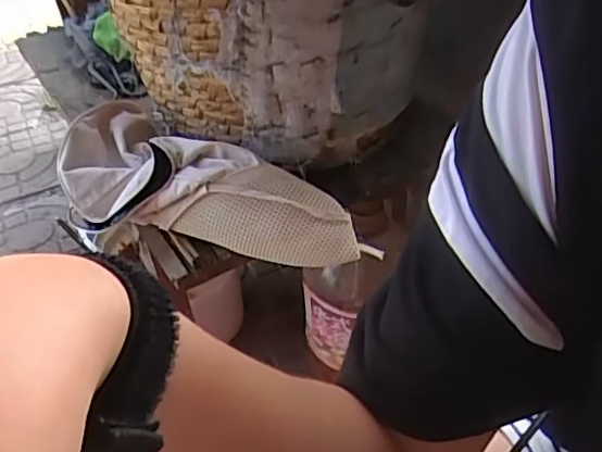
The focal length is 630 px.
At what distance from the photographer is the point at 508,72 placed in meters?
0.256

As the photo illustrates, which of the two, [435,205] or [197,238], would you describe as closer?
[435,205]

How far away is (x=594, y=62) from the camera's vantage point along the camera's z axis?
0.263 m

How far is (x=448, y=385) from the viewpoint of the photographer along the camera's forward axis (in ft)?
0.867

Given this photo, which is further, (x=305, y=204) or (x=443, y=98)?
(x=443, y=98)

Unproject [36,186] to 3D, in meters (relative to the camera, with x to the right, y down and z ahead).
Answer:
(-0.696, -0.104, 1.650)

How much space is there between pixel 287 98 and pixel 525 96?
35.3 centimetres

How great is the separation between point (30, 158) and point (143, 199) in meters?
1.482

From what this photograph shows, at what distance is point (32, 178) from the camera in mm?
1705

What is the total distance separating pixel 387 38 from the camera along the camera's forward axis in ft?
1.900

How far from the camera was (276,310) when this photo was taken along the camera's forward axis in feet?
3.575

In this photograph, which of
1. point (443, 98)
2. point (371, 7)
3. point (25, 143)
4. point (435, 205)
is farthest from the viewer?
point (25, 143)

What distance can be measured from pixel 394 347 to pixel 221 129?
1.347 feet

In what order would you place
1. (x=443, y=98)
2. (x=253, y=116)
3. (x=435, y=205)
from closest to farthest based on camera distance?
1. (x=435, y=205)
2. (x=253, y=116)
3. (x=443, y=98)

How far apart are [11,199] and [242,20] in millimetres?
1332

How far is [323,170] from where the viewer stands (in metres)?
0.650

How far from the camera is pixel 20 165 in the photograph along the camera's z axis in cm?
182.0

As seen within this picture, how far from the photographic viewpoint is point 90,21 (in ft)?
3.678

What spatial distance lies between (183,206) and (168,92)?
0.441 feet

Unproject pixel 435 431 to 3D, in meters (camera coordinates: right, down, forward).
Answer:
(0.056, 0.085, 0.260)

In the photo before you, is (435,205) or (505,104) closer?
(505,104)

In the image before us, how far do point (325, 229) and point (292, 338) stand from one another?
554mm

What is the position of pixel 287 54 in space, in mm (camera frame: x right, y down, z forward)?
(-12, -150, 550)
